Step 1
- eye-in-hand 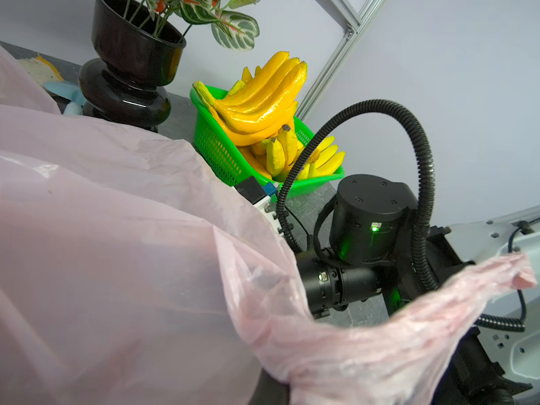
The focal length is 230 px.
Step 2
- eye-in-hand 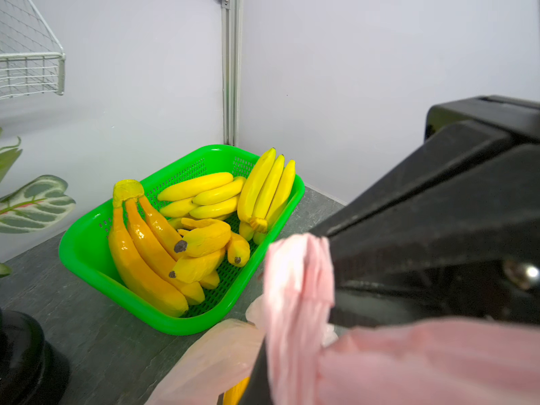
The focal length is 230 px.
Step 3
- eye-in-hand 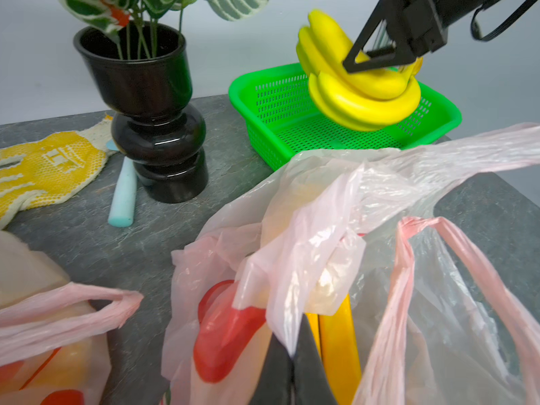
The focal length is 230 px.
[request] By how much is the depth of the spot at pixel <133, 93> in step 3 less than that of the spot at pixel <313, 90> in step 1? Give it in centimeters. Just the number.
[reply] 63
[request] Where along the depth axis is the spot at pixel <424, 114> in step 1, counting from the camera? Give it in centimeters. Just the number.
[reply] 63
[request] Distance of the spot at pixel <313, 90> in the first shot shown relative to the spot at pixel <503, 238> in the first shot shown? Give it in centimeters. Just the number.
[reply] 80
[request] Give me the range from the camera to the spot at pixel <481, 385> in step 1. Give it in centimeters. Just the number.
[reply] 27
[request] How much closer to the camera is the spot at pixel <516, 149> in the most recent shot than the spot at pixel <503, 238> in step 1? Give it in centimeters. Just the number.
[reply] 7
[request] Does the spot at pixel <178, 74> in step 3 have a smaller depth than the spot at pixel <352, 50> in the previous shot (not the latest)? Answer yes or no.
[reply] yes
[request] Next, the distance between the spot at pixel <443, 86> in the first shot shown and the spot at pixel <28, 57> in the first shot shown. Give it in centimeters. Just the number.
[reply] 90
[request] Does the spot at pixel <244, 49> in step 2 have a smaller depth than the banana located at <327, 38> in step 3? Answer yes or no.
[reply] no
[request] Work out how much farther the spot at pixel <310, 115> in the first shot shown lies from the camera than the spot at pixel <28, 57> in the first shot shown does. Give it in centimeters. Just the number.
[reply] 50
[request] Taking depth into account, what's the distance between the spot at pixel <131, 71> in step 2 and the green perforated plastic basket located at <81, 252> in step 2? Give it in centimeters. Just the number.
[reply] 35
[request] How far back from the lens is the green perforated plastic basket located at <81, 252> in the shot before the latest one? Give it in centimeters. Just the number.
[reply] 34
